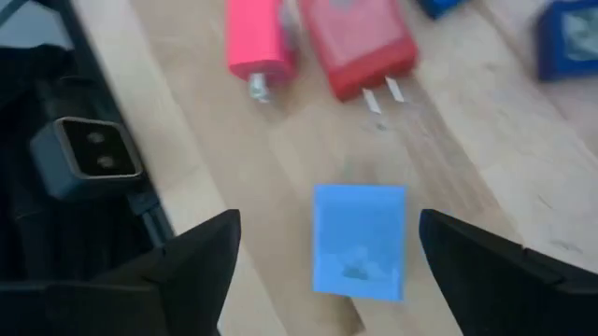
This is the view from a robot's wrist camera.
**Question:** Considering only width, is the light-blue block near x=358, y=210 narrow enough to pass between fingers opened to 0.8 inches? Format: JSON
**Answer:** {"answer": false}

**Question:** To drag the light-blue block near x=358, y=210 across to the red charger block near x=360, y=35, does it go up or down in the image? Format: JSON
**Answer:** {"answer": "up"}

